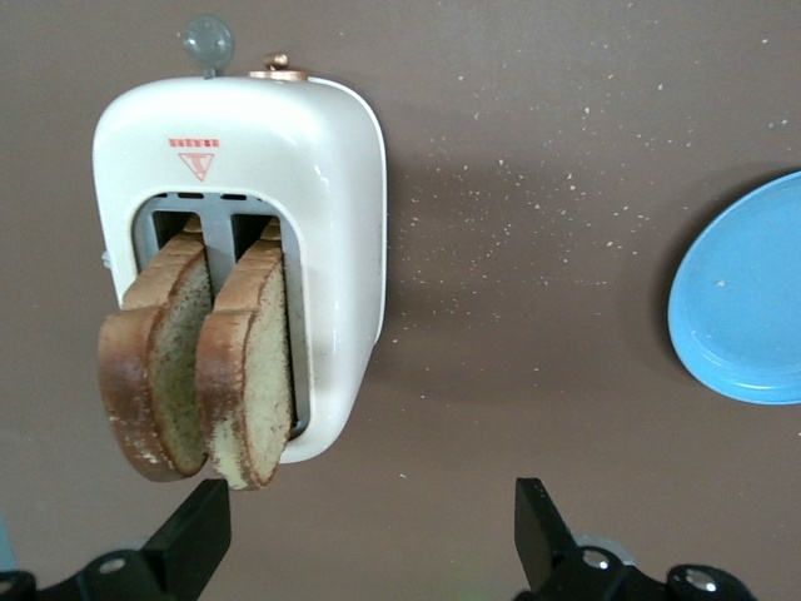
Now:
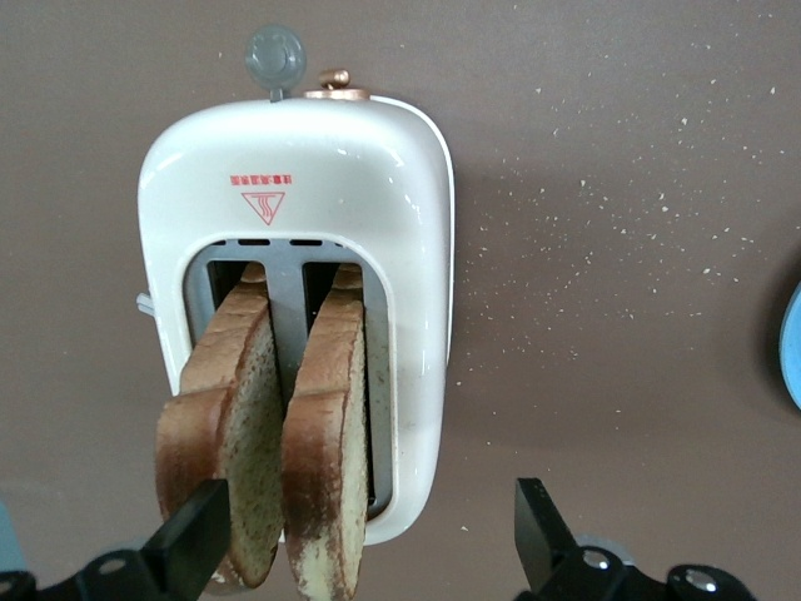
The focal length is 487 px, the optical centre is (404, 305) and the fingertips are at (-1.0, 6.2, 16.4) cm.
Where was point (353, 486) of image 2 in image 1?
[268, 397]
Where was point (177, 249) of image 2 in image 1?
[125, 200]
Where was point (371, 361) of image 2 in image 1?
[290, 299]
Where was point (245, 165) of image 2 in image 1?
[181, 130]
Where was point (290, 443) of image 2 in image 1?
[203, 345]
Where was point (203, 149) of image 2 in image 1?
[146, 115]
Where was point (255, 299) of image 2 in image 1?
[193, 244]
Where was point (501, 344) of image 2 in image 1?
[432, 306]
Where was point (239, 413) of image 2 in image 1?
[171, 331]
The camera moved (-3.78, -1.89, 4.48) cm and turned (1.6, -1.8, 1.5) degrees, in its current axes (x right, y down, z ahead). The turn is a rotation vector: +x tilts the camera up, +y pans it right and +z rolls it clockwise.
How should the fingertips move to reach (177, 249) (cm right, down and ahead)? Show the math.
Match in image 1: (125, 200)
Lens distortion: small
With the camera's turn undone = (125, 200) rotated by (-1.6, 1.8, -1.5) degrees = (144, 223)
Shift in x = 144 - 177 = -33 px
Pixels from centre = 144 - 404 = -260 px
Depth = (focal length * move right - pixels from centre * move ahead) / shift = (487 * (-3.78) - (-260) * 4.48) / (-33) = (-1840.86 - (-1164.8)) / (-33) = -676.06 / (-33) = 20.5 cm
Right of the camera = (x - centre x) * depth / focal length = (177 - 404) * 20.5 / 487 = -9.6 cm
Down from the camera = (y - centre y) * depth / focal length = (249 - 305) * 20.5 / 487 = -2.4 cm
Offset = (right, down, depth) - fingertips = (-9.6, -2.4, 20.5) - (-1.0, 6.2, 16.4) = (-8.6, -8.6, 4.1) cm
Between the fingers? no
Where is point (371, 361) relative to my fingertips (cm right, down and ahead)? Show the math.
Match in image 1: (290, 299)
Lens distortion: small
With the camera's turn undone = (290, 299) rotated by (-1.6, 1.8, -1.5) degrees = (306, 315)
Shift in x = 306 - 371 = -65 px
Pixels from centre = 306 - 404 = -98 px
Depth = (focal length * move right - pixels from centre * move ahead) / shift = (487 * (-3.78) - (-98) * 4.48) / (-65) = (-1840.86 - (-439.04)) / (-65) = -1401.82 / (-65) = 21.6 cm
Right of the camera = (x - centre x) * depth / focal length = (371 - 404) * 21.6 / 487 = -1.5 cm
Down from the camera = (y - centre y) * depth / focal length = (361 - 305) * 21.6 / 487 = 2.5 cm
Offset = (right, down, depth) - fingertips = (-1.5, 2.5, 21.6) - (-1.0, 6.2, 16.4) = (-0.5, -3.7, 5.2) cm
Between the fingers? no
